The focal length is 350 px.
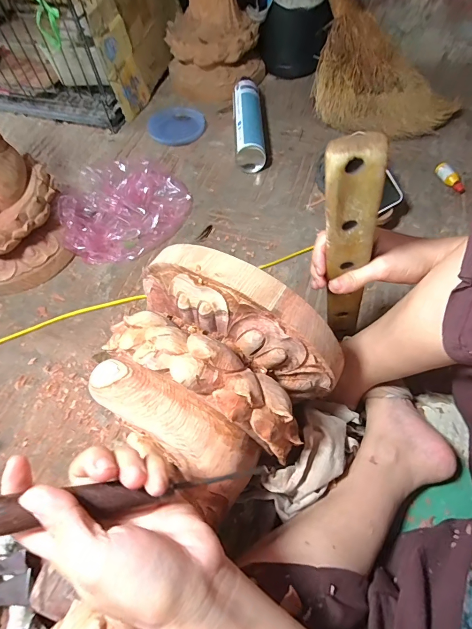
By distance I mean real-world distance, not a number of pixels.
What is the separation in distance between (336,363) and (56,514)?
26.2 cm

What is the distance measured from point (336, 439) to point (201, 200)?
54.0 centimetres

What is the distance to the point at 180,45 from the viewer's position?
2.752ft

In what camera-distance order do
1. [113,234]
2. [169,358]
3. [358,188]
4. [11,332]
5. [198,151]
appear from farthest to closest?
[198,151]
[113,234]
[11,332]
[169,358]
[358,188]

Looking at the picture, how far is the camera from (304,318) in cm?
31.9

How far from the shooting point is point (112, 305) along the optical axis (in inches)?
24.21

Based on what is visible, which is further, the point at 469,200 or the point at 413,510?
the point at 469,200

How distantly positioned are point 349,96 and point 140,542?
87.5 centimetres

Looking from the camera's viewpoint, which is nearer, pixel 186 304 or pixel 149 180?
pixel 186 304

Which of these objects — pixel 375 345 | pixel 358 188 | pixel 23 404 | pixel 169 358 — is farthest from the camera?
pixel 23 404

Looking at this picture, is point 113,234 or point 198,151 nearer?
point 113,234

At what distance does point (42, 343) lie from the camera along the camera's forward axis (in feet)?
1.908

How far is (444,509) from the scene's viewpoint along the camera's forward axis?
416 millimetres

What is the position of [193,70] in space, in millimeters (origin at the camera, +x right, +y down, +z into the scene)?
(-109, -625, 888)

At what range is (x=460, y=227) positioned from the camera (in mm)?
653

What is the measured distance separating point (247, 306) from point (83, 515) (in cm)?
19.3

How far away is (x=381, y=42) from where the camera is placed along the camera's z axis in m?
0.791

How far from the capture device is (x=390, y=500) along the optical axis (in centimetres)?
37.4

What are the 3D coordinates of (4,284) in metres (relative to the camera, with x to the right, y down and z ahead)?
(-0.408, -0.053, 0.613)

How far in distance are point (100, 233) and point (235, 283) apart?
0.463 meters

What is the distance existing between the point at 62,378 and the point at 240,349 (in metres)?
0.360

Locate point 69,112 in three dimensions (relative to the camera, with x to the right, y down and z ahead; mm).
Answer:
(-439, -535, 917)

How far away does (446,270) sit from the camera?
30.1 cm
